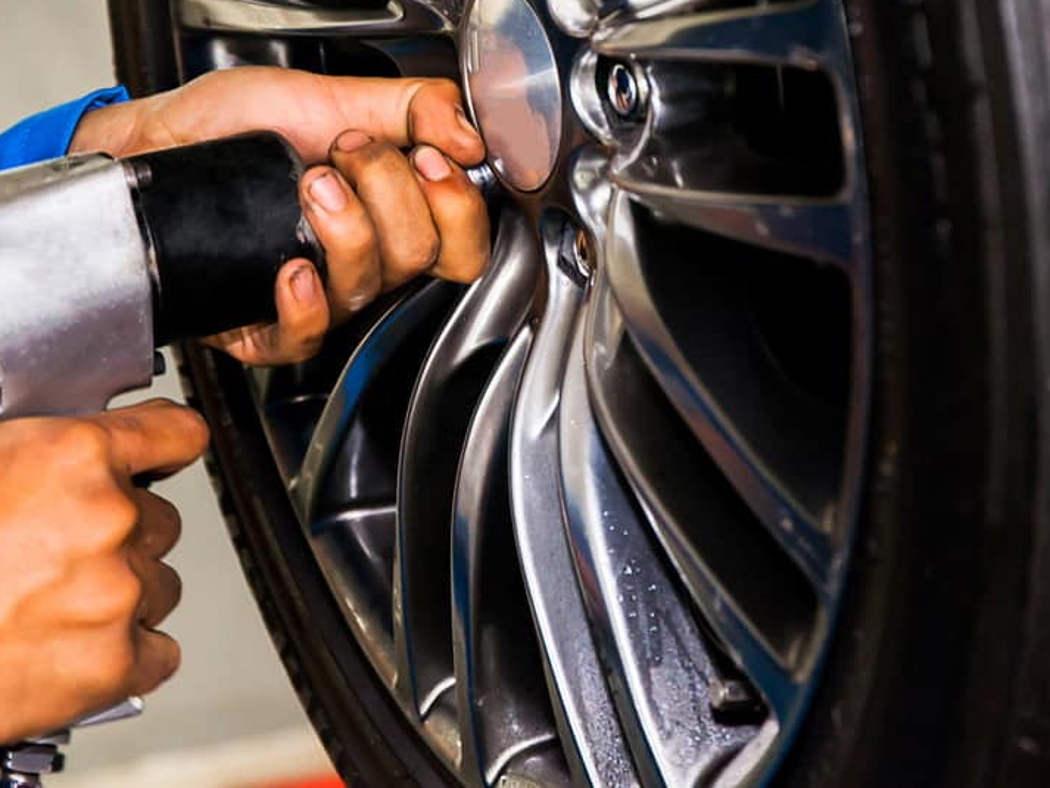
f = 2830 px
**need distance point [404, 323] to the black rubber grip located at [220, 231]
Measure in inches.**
5.0 inches.

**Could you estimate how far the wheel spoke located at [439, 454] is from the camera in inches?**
41.9 inches.

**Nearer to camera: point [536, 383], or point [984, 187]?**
Point [984, 187].

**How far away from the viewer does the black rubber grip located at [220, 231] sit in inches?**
38.2 inches.

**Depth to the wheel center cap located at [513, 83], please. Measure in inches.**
38.4 inches.

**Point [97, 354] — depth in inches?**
37.9 inches.

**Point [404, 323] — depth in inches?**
42.4 inches.

